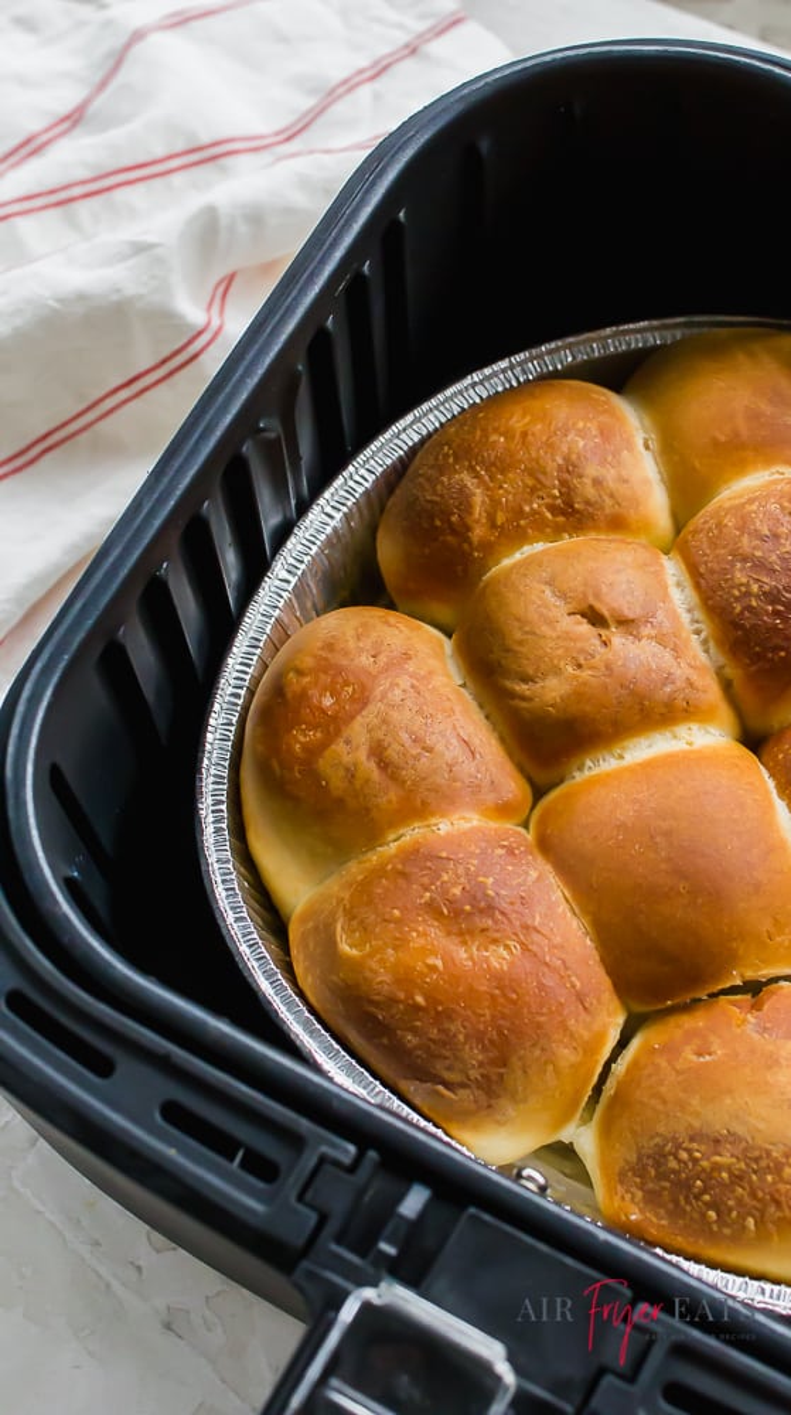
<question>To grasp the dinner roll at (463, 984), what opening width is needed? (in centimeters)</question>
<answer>6.3</answer>
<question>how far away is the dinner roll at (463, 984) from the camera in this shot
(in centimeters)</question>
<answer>36.2</answer>
